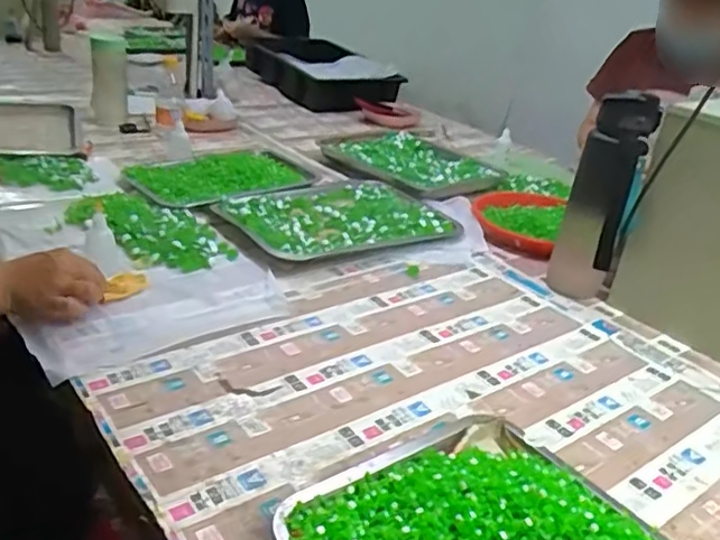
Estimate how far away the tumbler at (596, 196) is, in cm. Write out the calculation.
Endpoints: (637, 91), (567, 297)
Real size: about 28.4 cm
Size in the image = sqrt((637 - 567)^2 + (297 - 91)^2) = 218 px
Focal length: about 660 px
Distance from the camera = focal length * real size / size in the image = 660 * 28.4 / 218 = 86.0 cm
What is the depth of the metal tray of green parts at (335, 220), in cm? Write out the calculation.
Endpoints: (211, 207), (462, 231)
Real size: about 40.4 cm
Size in the image = sqrt((462 - 211)^2 + (231 - 207)^2) = 252 px
Distance from the camera = focal length * real size / size in the image = 660 * 40.4 / 252 = 105.8 cm
